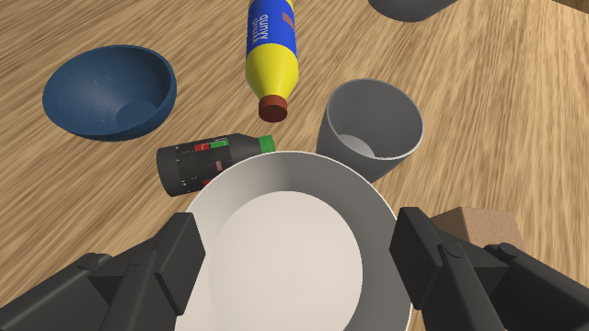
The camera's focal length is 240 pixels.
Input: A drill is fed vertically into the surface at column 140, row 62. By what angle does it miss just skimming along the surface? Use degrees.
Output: 24
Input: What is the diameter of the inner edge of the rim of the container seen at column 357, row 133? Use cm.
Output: 7.8
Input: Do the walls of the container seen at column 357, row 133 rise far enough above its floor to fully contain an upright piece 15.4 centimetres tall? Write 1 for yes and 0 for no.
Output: 0
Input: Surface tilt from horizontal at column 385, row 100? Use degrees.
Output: 89
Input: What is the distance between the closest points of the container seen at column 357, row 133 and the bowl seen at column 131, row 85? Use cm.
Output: 14.3
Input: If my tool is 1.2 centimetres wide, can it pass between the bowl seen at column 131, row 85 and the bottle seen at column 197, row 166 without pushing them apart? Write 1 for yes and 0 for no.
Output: 1
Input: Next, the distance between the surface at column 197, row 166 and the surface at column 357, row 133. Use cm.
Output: 17.5
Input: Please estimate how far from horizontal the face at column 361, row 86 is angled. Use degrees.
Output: 90
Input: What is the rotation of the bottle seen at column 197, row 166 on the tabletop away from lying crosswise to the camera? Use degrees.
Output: 17
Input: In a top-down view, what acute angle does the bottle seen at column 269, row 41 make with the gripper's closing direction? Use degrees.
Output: 88
